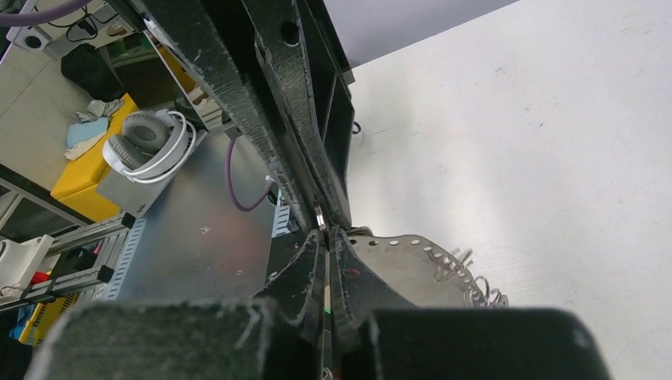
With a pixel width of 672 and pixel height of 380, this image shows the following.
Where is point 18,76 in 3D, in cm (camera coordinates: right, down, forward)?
(-197.9, -70.5, 224.2)

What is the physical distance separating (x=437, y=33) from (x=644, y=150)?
0.44 m

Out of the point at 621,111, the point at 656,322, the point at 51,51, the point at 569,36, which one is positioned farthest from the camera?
the point at 51,51

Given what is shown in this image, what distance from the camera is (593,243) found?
358mm

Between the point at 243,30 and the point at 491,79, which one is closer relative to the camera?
the point at 243,30

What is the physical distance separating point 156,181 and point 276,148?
71.6cm

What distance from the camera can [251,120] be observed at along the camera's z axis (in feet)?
0.47

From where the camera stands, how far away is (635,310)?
12.36 inches

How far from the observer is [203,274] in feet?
1.91

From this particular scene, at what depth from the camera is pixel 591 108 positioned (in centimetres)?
44.4

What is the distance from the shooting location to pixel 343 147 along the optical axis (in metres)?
0.18

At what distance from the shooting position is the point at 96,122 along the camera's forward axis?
2.40 meters

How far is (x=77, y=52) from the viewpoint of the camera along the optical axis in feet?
7.87

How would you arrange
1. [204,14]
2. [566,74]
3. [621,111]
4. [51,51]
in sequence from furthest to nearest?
1. [51,51]
2. [566,74]
3. [621,111]
4. [204,14]

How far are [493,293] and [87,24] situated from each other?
0.81m

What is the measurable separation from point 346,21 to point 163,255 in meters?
0.56

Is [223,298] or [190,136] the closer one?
[223,298]

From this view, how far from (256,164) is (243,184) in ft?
0.15

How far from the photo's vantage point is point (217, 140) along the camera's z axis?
0.81 metres

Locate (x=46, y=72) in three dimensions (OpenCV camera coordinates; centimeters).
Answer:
(-193.1, -78.3, 240.1)

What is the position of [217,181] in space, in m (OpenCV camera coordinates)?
(-0.233, -0.017, 0.715)

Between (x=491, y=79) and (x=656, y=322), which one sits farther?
(x=491, y=79)

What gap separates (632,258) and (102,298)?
79.0 cm
